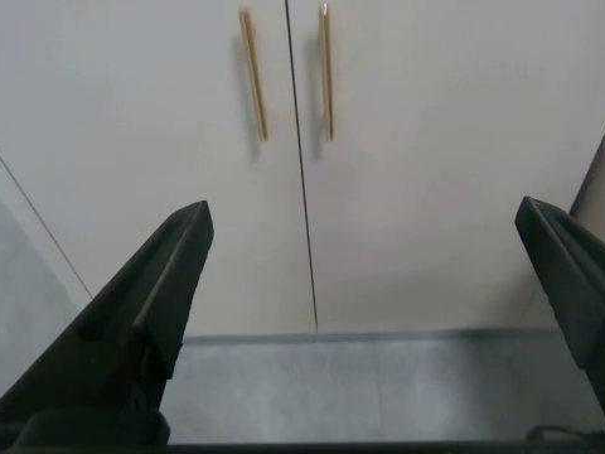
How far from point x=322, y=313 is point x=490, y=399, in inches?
roughly 16.0 inches
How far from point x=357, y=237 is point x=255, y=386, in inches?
roughly 17.5 inches
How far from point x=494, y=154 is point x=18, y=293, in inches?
roughly 28.4 inches
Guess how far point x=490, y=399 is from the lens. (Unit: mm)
roughly 814 millimeters
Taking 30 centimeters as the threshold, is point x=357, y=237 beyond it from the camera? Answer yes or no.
yes
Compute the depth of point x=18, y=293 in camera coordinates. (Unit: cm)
roughly 63.3 centimeters
